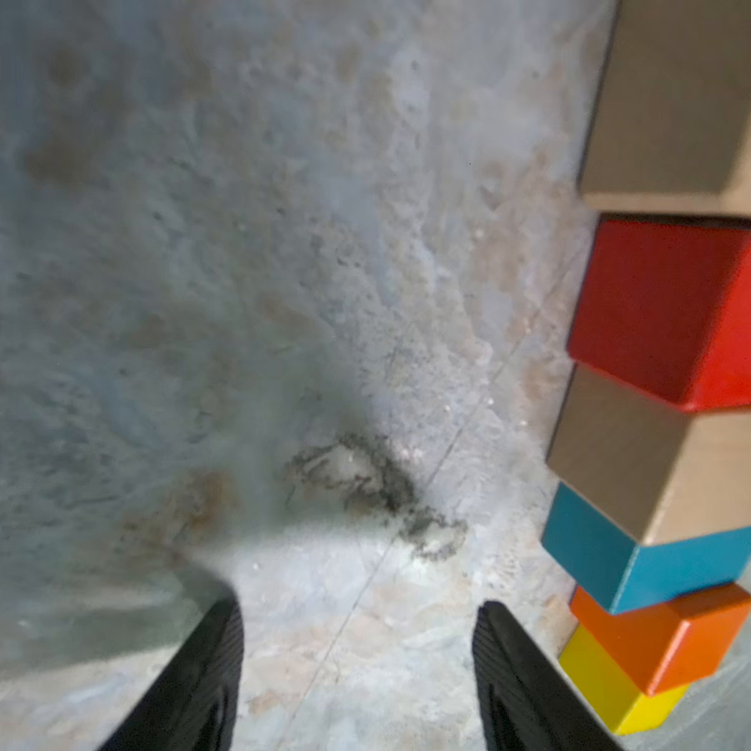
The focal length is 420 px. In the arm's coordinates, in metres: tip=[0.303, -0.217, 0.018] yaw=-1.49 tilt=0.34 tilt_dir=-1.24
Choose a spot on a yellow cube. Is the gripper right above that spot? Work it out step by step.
Yellow cube: at (631, 713)
Going straight down, the gripper lands at: (342, 587)
Gap right in the picture ~ 0.084 m
Gap up in the picture ~ -0.053 m
Picture right, in the arm's axes = (cos(yaw), sin(yaw)) = (cos(-1.49), sin(-1.49)) = (0.081, -0.997)
Picture up, in the arm's axes = (-sin(yaw), cos(yaw)) = (0.997, 0.081)
Move = gap right * picture right + gap up * picture up = 0.084 * (0.081, -0.997) + (-0.053) * (0.997, 0.081) = (-0.046, -0.088) m
New position = tip + move = (0.303, -0.217) + (-0.046, -0.088) = (0.257, -0.305) m
Length of the move = sqrt((-0.046)**2 + (-0.088)**2) = 0.099 m
Lined up (within 0.02 m)? 0.099 >= 0.02, so no
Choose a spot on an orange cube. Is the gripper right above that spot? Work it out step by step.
Orange cube: at (669, 643)
Going straight down, the gripper lands at: (342, 587)
Gap right in the picture ~ 0.080 m
Gap up in the picture ~ -0.018 m
Picture right, in the arm's axes = (cos(yaw), sin(yaw)) = (cos(-1.49), sin(-1.49)) = (0.081, -0.997)
Picture up, in the arm's axes = (-sin(yaw), cos(yaw)) = (0.997, 0.081)
Move = gap right * picture right + gap up * picture up = 0.080 * (0.081, -0.997) + (-0.018) * (0.997, 0.081) = (-0.011, -0.081) m
New position = tip + move = (0.303, -0.217) + (-0.011, -0.081) = (0.292, -0.298) m
Length of the move = sqrt((-0.011)**2 + (-0.081)**2) = 0.082 m
Lined up (within 0.02 m)? 0.082 >= 0.02, so no
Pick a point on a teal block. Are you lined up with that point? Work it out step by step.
Teal block: at (631, 574)
Going straight down, the gripper lands at: (342, 587)
Gap right in the picture ~ 0.064 m
Gap up in the picture ~ 0.006 m
Picture right, in the arm's axes = (cos(yaw), sin(yaw)) = (cos(-1.49), sin(-1.49)) = (0.081, -0.997)
Picture up, in the arm's axes = (-sin(yaw), cos(yaw)) = (0.997, 0.081)
Move = gap right * picture right + gap up * picture up = 0.064 * (0.081, -0.997) + 0.006 * (0.997, 0.081) = (0.011, -0.063) m
New position = tip + move = (0.303, -0.217) + (0.011, -0.063) = (0.314, -0.280) m
Length of the move = sqrt(0.011**2 + (-0.063)**2) = 0.064 m
Lined up (within 0.02 m)? 0.064 >= 0.02, so no
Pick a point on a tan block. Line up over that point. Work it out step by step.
Tan block: at (685, 475)
Going straight down, the gripper lands at: (342, 587)
Gap right in the picture ~ 0.062 m
Gap up in the picture ~ 0.035 m
Picture right, in the arm's axes = (cos(yaw), sin(yaw)) = (cos(-1.49), sin(-1.49)) = (0.081, -0.997)
Picture up, in the arm's axes = (-sin(yaw), cos(yaw)) = (0.997, 0.081)
Move = gap right * picture right + gap up * picture up = 0.062 * (0.081, -0.997) + 0.035 * (0.997, 0.081) = (0.040, -0.059) m
New position = tip + move = (0.303, -0.217) + (0.040, -0.059) = (0.343, -0.276) m
Length of the move = sqrt(0.040**2 + (-0.059)**2) = 0.071 m
Lined up to begin with (within 0.02 m)? 0.071 >= 0.02, so no
